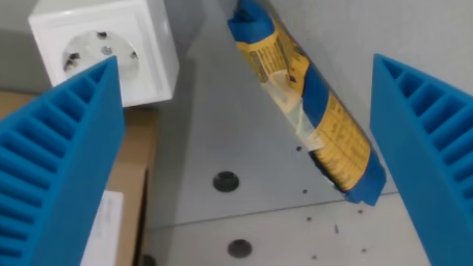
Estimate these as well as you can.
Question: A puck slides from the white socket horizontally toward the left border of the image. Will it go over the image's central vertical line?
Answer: No.

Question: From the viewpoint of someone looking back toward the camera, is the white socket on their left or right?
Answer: Right.

